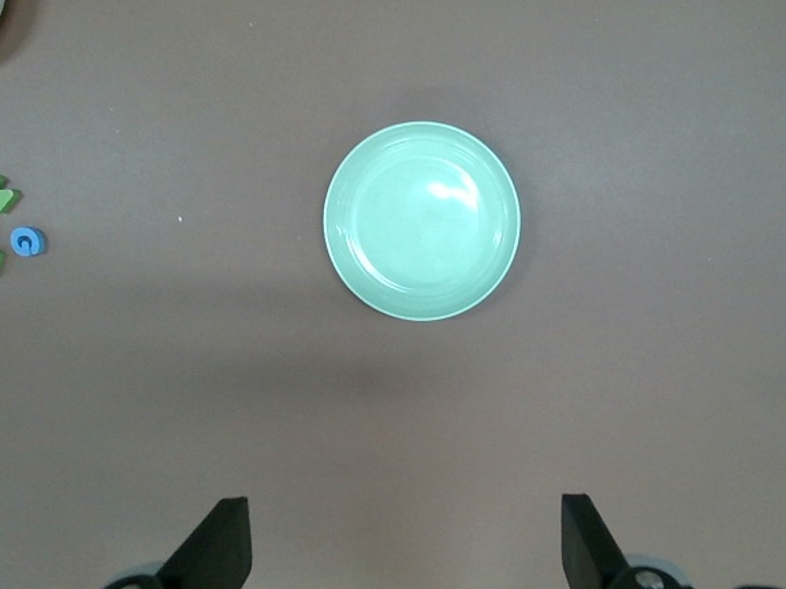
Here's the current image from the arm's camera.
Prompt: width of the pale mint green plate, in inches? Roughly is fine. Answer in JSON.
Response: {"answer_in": 8}

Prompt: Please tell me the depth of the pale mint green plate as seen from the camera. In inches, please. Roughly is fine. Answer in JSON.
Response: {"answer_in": 22}

